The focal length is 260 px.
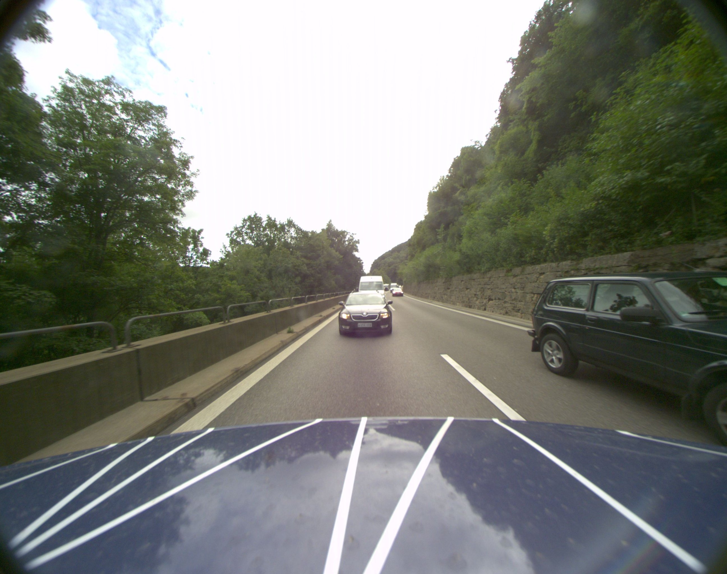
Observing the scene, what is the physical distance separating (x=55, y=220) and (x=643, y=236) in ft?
58.3

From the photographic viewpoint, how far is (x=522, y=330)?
4.99 m

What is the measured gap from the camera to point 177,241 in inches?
394

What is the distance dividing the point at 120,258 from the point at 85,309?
2526 millimetres

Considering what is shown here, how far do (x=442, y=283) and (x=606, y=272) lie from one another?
56.3ft

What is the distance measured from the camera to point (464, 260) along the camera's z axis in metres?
18.1

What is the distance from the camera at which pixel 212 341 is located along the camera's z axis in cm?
503

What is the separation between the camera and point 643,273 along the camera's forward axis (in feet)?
20.6

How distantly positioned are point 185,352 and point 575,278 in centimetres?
1060

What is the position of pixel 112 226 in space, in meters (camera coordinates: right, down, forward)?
(-9.06, -2.26, 9.15)

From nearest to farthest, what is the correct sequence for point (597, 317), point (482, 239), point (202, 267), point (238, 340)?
point (597, 317)
point (238, 340)
point (482, 239)
point (202, 267)

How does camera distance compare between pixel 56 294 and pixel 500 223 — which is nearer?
pixel 56 294

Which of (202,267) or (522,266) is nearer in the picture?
(522,266)

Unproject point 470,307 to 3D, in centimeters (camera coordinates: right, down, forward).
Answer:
(664, 113, 1605)

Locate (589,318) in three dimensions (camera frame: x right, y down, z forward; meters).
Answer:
(3.52, 0.45, 4.00)

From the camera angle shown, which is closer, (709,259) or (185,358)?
(185,358)

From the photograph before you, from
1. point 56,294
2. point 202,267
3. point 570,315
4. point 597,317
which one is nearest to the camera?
point 597,317

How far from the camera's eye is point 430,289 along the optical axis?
29.0 m

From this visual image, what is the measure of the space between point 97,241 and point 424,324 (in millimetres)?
12843

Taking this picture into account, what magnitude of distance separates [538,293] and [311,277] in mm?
36369

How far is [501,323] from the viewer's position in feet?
19.2

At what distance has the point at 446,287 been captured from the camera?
74.0 ft

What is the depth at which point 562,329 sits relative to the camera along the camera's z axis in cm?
396
